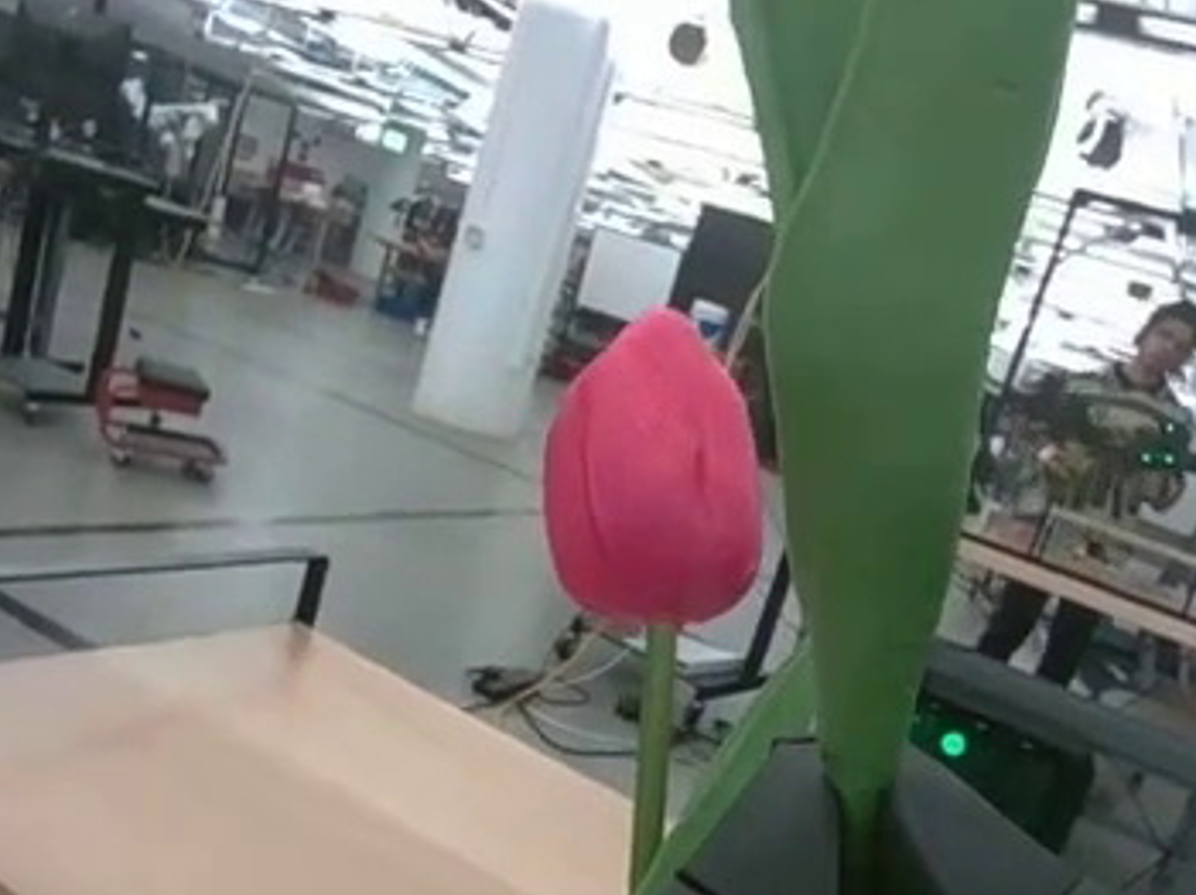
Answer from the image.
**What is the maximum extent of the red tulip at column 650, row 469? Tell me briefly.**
It comes to about 47 mm.

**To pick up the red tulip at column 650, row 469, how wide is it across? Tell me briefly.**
Maybe 31 mm.

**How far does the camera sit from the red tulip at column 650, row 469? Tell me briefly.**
Roughly 156 mm.

